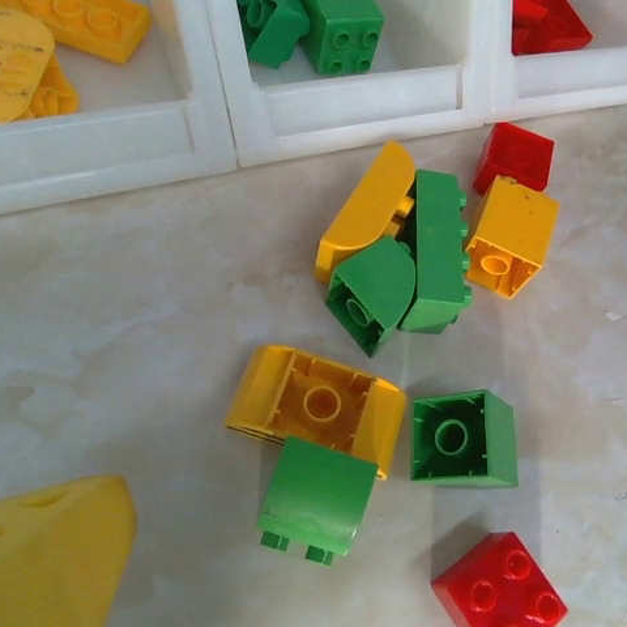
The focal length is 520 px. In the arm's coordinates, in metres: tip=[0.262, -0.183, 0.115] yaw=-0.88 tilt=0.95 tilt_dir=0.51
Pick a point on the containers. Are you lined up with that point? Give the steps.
Containers: pixel (355, 116)
Spot straight below the gripper: (327, 535)
Error right in the image ≈ 0.000 m
Error up in the image ≈ 0.165 m
Image right, in the arm's axes = (cos(yaw), sin(yaw)) = (cos(-0.88), sin(-0.88)) = (0.637, -0.771)
Image up, in the arm's axes = (-sin(yaw), cos(yaw)) = (0.771, 0.637)
Move = error right × image right + error up × image up = 0.000 × (0.637, -0.771) + 0.165 × (0.771, 0.637) = (0.127, 0.105) m
Goal = tip + move = (0.262, -0.183) + (0.127, 0.105) = (0.389, -0.078) m
Length of the move = √(0.127² + 0.105²) = 0.165 m
Lined up (within 0.02 m)? 0.165 ≥ 0.02, so no
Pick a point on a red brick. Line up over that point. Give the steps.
Red brick: pixel (500, 583)
Spot straight below the gripper: (327, 535)
Error right in the image ≈ 0.060 m
Error up in the image ≈ -0.013 m
Image right, in the arm's axes = (cos(yaw), sin(yaw)) = (cos(-0.88), sin(-0.88)) = (0.637, -0.771)
Image up, in the arm's axes = (-sin(yaw), cos(yaw)) = (0.771, 0.637)
Move = error right × image right + error up × image up = 0.060 × (0.637, -0.771) + (-0.013) × (0.771, 0.637) = (0.028, -0.055) m
Goal = tip + move = (0.262, -0.183) + (0.028, -0.055) = (0.290, -0.238) m
Length of the move = √(0.028² + (-0.055)²) = 0.062 m
Already lined up (within 0.02 m)? 0.062 ≥ 0.02, so no
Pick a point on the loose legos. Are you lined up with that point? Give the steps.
Loose legos: pixel (426, 255)
Spot straight below the gripper: (327, 535)
Error right in the image ≈ 0.032 m
Error up in the image ≈ 0.103 m
Image right, in the arm's axes = (cos(yaw), sin(yaw)) = (cos(-0.88), sin(-0.88)) = (0.637, -0.771)
Image up, in the arm's axes = (-sin(yaw), cos(yaw)) = (0.771, 0.637)
Move = error right × image right + error up × image up = 0.032 × (0.637, -0.771) + 0.103 × (0.771, 0.637) = (0.100, 0.041) m
Goal = tip + move = (0.262, -0.183) + (0.100, 0.041) = (0.362, -0.142) m
Length of the move = √(0.100² + 0.041²) = 0.108 m
Lined up (within 0.02 m)? 0.108 ≥ 0.02, so no
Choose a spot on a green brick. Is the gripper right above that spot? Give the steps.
Green brick: pixel (465, 440)
Spot straight below the gripper: (327, 535)
Error right in the image ≈ 0.048 m
Error up in the image ≈ 0.033 m
Image right, in the arm's axes = (cos(yaw), sin(yaw)) = (cos(-0.88), sin(-0.88)) = (0.637, -0.771)
Image up, in the arm's axes = (-sin(yaw), cos(yaw)) = (0.771, 0.637)
Move = error right × image right + error up × image up = 0.048 × (0.637, -0.771) + 0.033 × (0.771, 0.637) = (0.056, -0.016) m
Goal = tip + move = (0.262, -0.183) + (0.056, -0.016) = (0.318, -0.199) m
Length of the move = √(0.056² + (-0.016)²) = 0.058 m
Lined up (within 0.02 m)? 0.058 ≥ 0.02, so no
